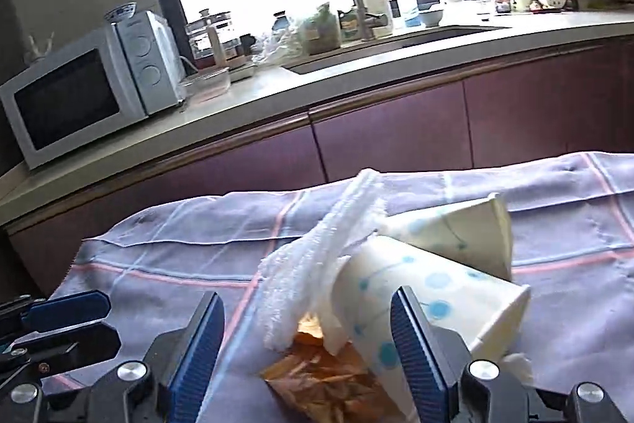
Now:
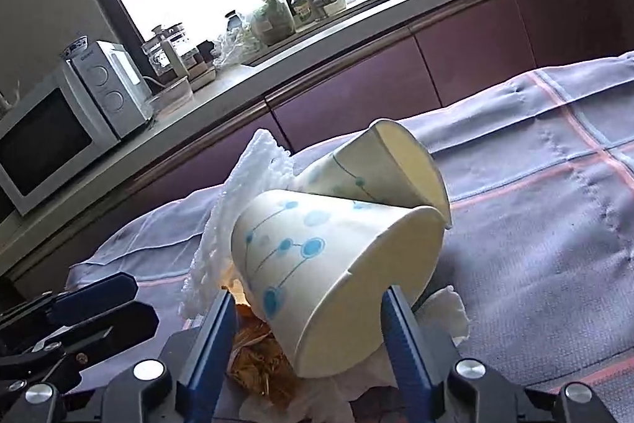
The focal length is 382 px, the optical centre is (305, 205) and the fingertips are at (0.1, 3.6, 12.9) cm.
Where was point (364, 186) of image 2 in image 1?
[465, 249]
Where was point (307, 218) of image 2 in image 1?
[429, 279]
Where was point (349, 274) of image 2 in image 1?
[480, 342]
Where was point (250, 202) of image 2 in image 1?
[359, 244]
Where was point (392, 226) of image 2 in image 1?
[512, 303]
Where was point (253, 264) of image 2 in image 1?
[369, 312]
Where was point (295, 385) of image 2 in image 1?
[364, 422]
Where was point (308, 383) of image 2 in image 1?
out of view
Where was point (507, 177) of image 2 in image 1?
[557, 254]
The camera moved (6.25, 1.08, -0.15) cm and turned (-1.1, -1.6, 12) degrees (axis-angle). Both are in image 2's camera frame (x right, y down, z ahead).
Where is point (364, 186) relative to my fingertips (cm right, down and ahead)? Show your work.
Same point in image 1: (465, 249)
Lens distortion: too large to triangulate
Estimated depth ≈ 18.4 cm
Right of the camera = (x - centre x) * depth / focal length = (364 - 305) * 18.4 / 382 = 2.8 cm
Down from the camera = (y - centre y) * depth / focal length = (186 - 205) * 18.4 / 382 = -0.9 cm
Offset = (right, down, depth) - fingertips = (2.8, -0.9, 18.4) - (0.1, 3.6, 12.9) = (2.7, -4.5, 5.5) cm
If I closed now, would that point be between the fingertips? no
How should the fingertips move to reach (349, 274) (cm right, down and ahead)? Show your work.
Same point in image 1: (480, 342)
Lens distortion: too large to triangulate
Estimated depth ≈ 12.5 cm
Right of the camera = (x - centre x) * depth / focal length = (349 - 305) * 12.5 / 382 = 1.4 cm
Down from the camera = (y - centre y) * depth / focal length = (274 - 205) * 12.5 / 382 = 2.3 cm
Offset = (right, down, depth) - fingertips = (1.4, 2.3, 12.5) - (0.1, 3.6, 12.9) = (1.3, -1.3, -0.4) cm
If I closed now, would that point be between the fingertips? maybe
